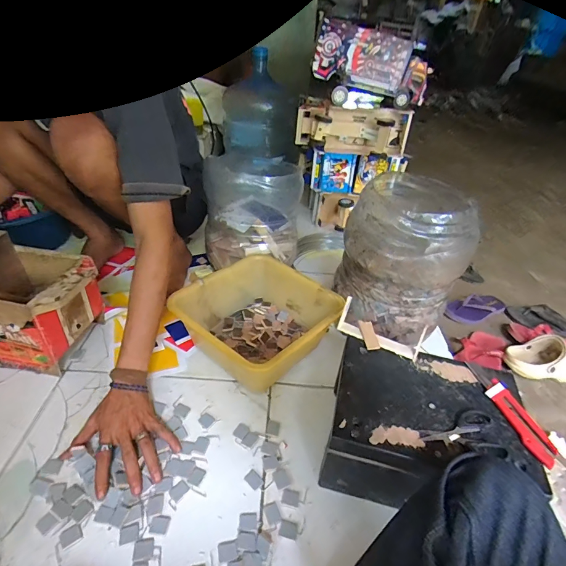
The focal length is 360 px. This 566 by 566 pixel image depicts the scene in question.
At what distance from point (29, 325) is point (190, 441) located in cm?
33.6

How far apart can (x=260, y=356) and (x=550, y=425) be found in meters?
0.655

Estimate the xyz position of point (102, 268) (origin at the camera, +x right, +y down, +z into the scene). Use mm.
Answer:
(-480, -38, 968)

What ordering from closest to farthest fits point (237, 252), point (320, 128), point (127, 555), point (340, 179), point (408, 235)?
point (127, 555) < point (408, 235) < point (237, 252) < point (320, 128) < point (340, 179)

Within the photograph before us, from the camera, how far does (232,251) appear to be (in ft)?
2.911

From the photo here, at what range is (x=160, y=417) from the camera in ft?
2.074

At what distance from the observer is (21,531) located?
1.599ft

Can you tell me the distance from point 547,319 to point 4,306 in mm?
1382

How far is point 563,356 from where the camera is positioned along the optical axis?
36.10 inches

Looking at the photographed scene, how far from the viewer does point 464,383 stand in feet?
1.884

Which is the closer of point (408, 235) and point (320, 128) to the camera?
point (408, 235)

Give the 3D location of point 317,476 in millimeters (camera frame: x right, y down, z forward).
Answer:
(53, 302, 567)

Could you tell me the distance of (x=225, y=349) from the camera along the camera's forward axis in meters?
0.622

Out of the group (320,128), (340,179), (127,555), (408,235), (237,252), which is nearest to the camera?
(127,555)

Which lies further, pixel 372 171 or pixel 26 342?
pixel 372 171

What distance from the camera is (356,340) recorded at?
63.1 centimetres

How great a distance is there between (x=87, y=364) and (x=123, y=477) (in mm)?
263

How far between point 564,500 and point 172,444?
660 mm

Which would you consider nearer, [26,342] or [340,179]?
[26,342]

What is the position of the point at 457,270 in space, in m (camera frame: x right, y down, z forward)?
(0.310, -0.022, 0.649)

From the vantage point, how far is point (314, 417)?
64.8cm

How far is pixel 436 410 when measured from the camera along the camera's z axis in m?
0.535

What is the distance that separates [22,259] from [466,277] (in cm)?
131.8
